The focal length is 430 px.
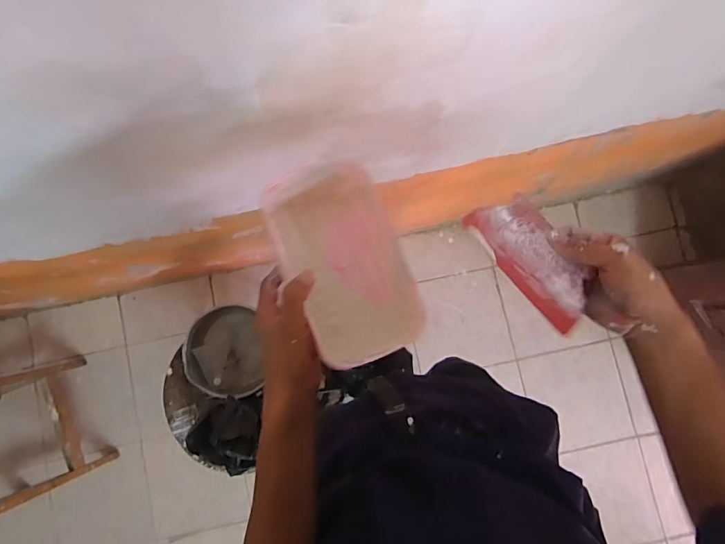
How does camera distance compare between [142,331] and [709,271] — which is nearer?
[709,271]

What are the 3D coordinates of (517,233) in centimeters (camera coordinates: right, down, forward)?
(13.7, -3.4, 38.1)

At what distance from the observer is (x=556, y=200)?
1.319 metres

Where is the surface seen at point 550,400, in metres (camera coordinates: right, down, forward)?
(0.579, 0.395, 1.335)

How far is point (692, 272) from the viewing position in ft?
3.912

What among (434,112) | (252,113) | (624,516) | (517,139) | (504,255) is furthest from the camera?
(624,516)

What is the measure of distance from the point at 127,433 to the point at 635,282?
5.078 ft

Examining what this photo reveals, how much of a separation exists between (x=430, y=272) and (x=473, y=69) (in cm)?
88.1

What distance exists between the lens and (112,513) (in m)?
1.452

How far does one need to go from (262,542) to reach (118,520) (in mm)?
1430

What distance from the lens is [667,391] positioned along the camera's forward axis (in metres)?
0.370

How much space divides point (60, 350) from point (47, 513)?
1.672ft

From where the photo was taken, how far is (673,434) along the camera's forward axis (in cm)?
37.2

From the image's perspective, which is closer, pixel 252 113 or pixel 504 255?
pixel 504 255

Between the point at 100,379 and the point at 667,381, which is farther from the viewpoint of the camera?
the point at 100,379

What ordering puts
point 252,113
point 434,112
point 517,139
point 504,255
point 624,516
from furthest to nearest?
point 624,516 > point 517,139 > point 434,112 > point 252,113 > point 504,255

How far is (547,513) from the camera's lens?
406 mm

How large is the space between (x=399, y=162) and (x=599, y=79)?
29.6 cm

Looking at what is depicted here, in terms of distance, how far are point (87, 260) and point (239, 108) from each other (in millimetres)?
707

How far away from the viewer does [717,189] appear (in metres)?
1.305

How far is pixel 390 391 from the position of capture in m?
0.522

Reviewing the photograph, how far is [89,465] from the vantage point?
1249mm

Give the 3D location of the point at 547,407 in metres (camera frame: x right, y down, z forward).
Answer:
(0.227, 0.166, 0.531)
